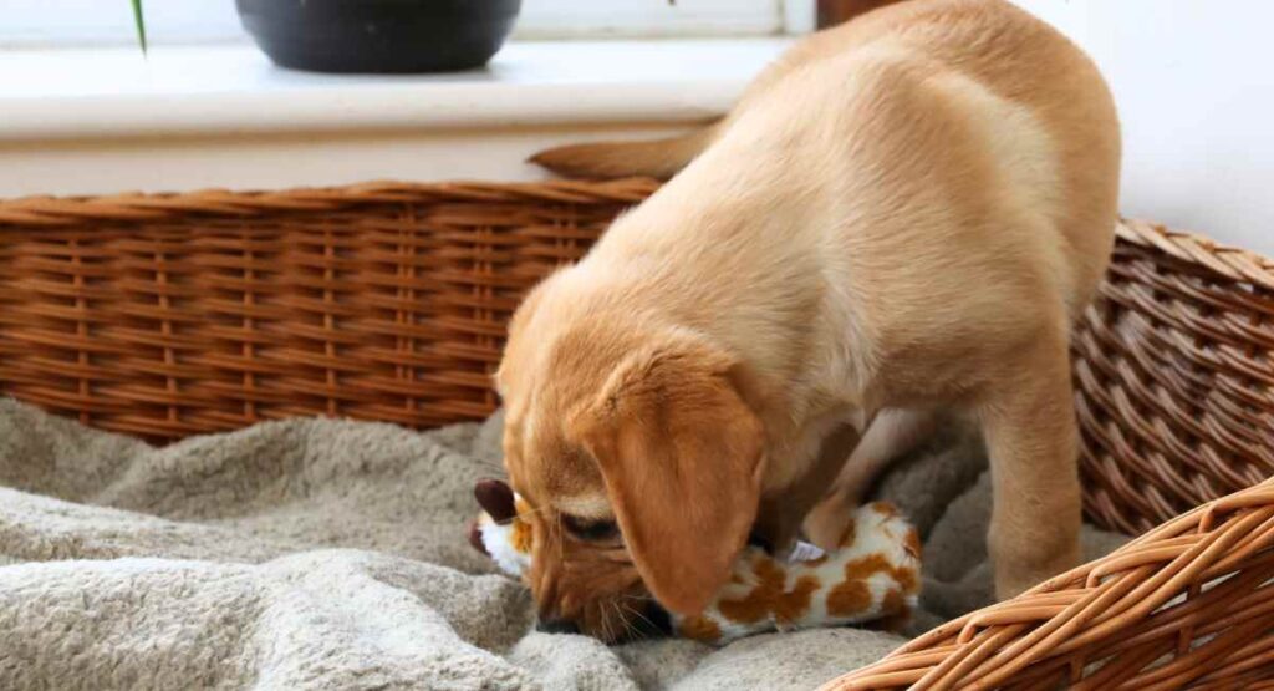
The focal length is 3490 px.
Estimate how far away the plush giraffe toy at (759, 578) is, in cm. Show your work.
Endpoints: (471, 542), (921, 570)
Physical size: about 22.0 cm
Size in the image = sqrt((921 - 471)^2 + (570 - 542)^2) = 451 px
Depth = focal length * physical size / size in the image = 3490 * 22.0 / 451 = 170.2 cm
